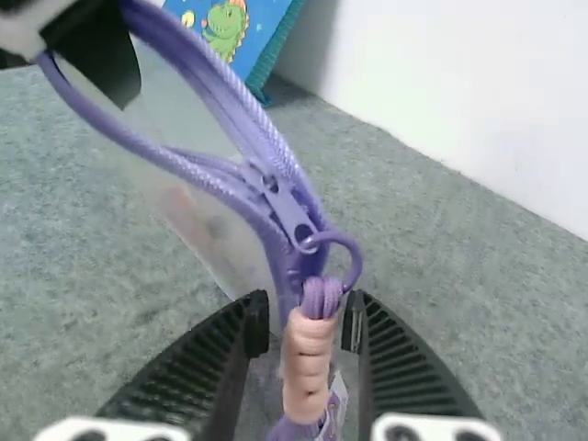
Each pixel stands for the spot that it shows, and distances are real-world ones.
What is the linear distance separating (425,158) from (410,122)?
0.153ft

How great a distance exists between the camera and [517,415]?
262 millimetres

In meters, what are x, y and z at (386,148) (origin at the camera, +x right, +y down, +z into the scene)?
(0.098, -0.085, 0.488)

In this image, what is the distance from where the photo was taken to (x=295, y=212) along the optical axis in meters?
0.126

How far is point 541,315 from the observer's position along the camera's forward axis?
1.075 ft

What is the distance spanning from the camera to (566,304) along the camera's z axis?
34.1cm

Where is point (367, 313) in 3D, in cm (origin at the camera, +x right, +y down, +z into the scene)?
(1.8, 2.6, 11.8)

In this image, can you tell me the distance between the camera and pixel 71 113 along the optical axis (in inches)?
17.77

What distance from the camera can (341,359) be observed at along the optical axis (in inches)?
10.84

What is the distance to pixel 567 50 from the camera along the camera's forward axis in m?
0.361

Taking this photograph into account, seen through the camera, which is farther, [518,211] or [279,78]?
[279,78]

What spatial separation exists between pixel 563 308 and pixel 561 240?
0.310ft

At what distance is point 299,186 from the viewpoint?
0.128m

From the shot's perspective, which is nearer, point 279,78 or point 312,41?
point 312,41

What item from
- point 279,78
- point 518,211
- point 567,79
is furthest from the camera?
point 279,78

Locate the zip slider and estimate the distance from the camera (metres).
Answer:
(299,220), 0.126 metres

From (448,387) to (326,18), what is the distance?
50.6cm

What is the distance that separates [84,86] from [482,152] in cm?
40.6
